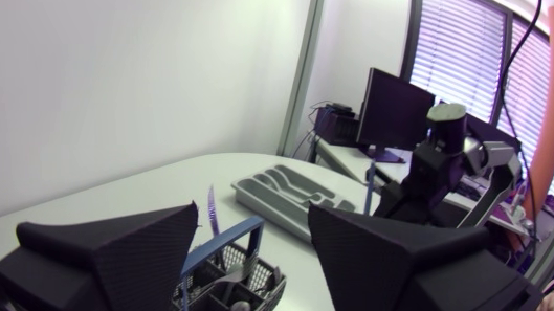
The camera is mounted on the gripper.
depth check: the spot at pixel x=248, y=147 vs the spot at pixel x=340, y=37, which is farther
the spot at pixel x=340, y=37
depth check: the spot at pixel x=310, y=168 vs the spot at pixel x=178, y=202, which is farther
the spot at pixel x=310, y=168
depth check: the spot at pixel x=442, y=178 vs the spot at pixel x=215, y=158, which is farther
the spot at pixel x=215, y=158
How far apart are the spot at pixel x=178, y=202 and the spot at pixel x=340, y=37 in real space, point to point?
roughly 2120 mm
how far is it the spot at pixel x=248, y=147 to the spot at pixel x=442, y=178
roughly 1125 mm
